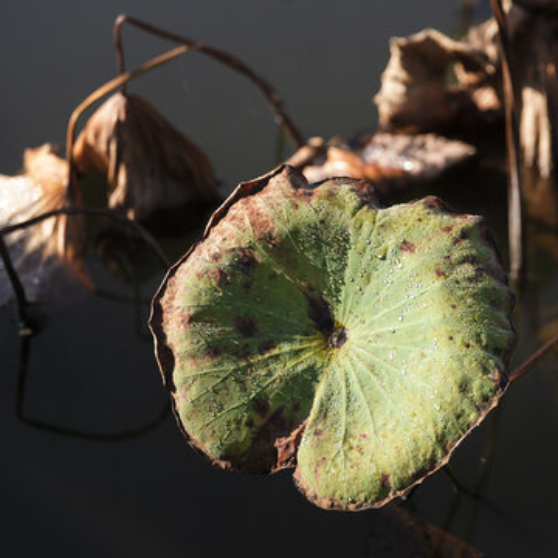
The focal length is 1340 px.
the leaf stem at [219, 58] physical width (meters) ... 0.009
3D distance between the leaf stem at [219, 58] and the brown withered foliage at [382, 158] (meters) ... 0.157
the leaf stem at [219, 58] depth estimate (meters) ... 0.990
